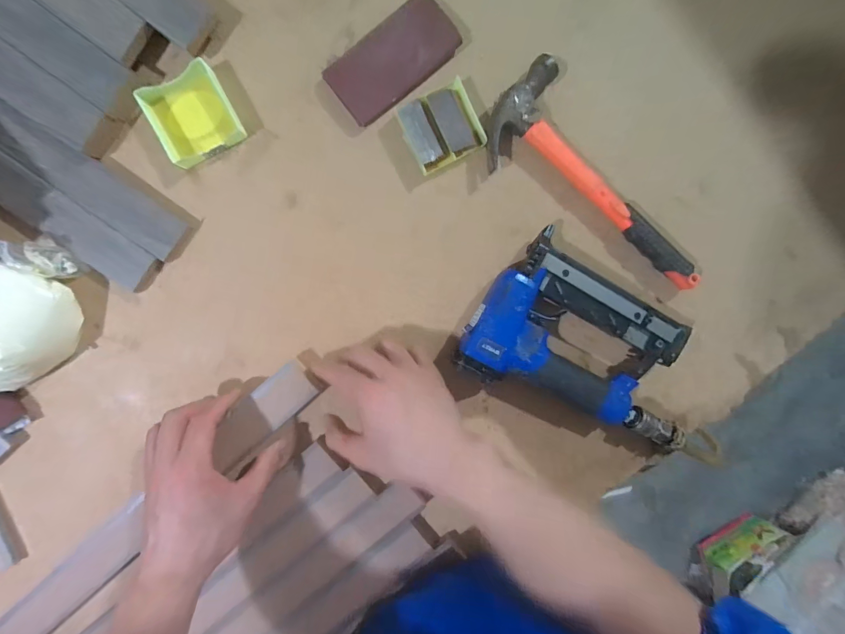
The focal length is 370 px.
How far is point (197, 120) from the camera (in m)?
0.321
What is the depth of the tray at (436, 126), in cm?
34.1
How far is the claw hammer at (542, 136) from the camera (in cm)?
34.3
